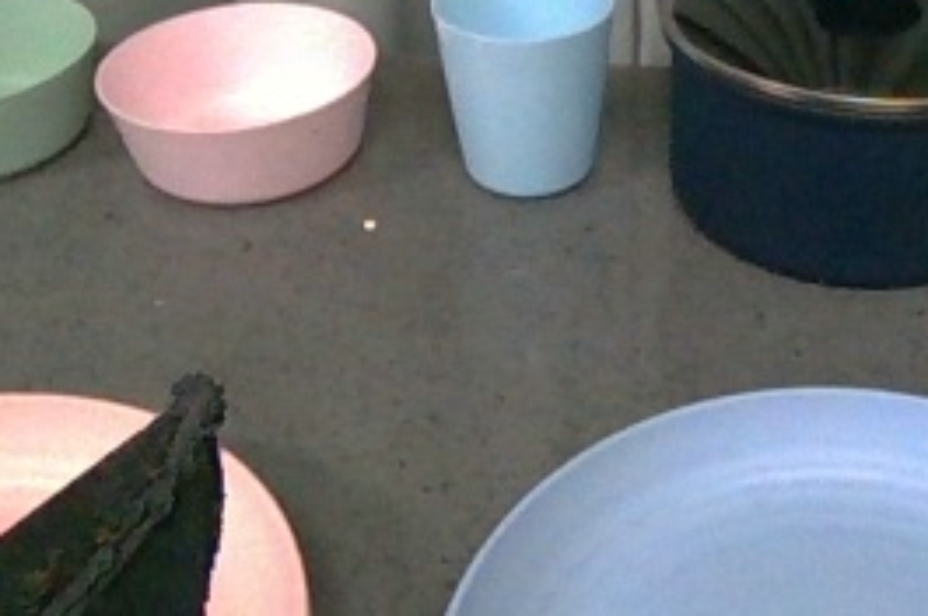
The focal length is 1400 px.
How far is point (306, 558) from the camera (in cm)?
42.7
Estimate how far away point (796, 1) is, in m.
0.57
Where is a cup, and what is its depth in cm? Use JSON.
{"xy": [523, 96], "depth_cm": 57.8}
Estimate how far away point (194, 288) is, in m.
0.55
